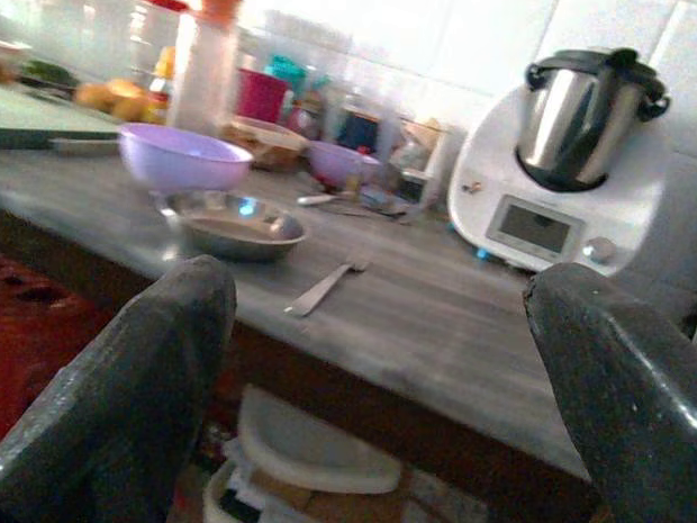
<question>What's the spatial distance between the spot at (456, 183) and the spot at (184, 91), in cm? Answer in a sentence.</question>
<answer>The real-world distance between the spot at (456, 183) and the spot at (184, 91) is approximately 44.3 cm.</answer>
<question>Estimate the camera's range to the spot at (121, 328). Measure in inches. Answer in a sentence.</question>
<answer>The camera sees the spot at (121, 328) at a depth of 2.6 in.</answer>
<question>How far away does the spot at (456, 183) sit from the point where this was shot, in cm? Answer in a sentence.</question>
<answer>The camera is separated from the spot at (456, 183) by 71.6 cm.</answer>
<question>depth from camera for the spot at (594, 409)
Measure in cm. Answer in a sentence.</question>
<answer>The spot at (594, 409) sits 7.5 cm from the camera.</answer>
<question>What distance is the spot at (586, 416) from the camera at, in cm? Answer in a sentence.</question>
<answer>The spot at (586, 416) appears at a camera distance of 7.7 cm.</answer>
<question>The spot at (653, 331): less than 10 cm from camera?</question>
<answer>Yep</answer>
